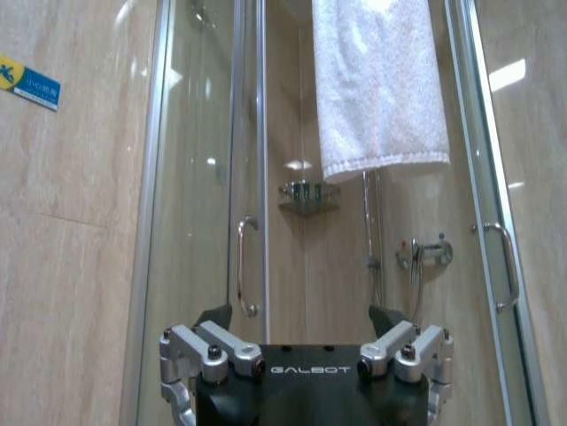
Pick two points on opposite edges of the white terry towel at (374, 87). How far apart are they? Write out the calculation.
Physical span ~ 20.8 cm
Endpoints: (317, 92), (439, 82)
Span in pixels = sqrt((439 - 317)**2 + (92 - 82)**2) = 122 px
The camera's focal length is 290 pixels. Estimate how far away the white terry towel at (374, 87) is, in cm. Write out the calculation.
Depth = focal length * physical span / span in pixels = 290 * 20.8 / 122 = 49.4 cm
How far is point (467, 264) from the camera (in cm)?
102.7
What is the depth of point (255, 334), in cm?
55.6
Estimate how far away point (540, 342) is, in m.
0.857
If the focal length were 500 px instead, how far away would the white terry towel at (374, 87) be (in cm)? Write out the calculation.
Depth = focal length * physical span / span in pixels = 500 * 20.8 / 122 = 85.2 cm
